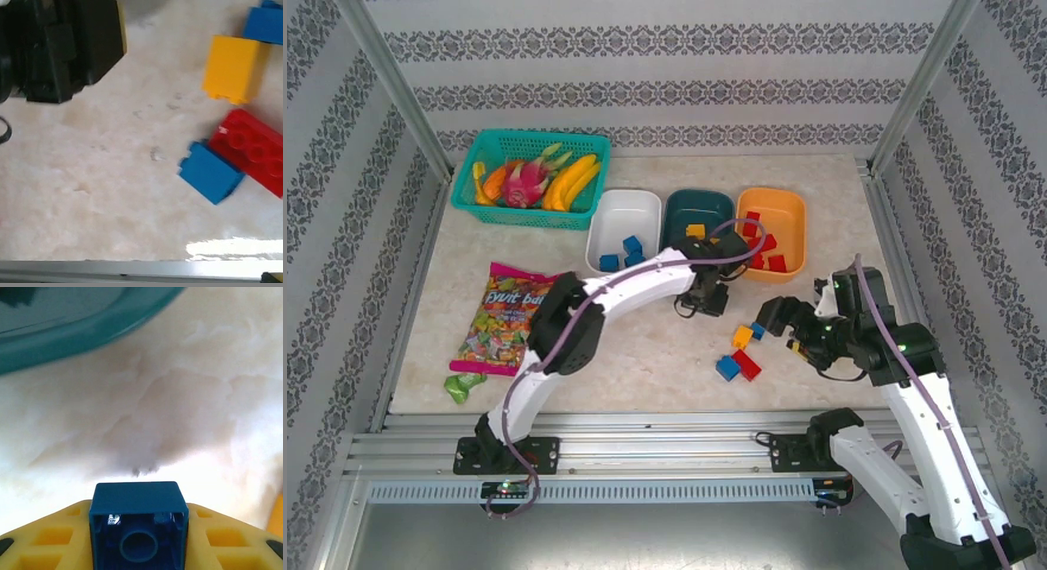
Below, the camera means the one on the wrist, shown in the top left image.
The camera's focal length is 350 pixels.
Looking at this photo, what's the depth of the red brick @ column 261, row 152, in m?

0.238 meters or so.

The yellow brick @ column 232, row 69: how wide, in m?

Something like 0.040 meters.

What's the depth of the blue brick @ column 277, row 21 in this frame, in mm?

Maybe 210 millimeters.

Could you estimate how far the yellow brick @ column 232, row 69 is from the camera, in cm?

Its depth is about 23.2 centimeters.

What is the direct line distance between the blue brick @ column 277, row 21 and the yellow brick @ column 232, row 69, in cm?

Around 3.8 centimeters.

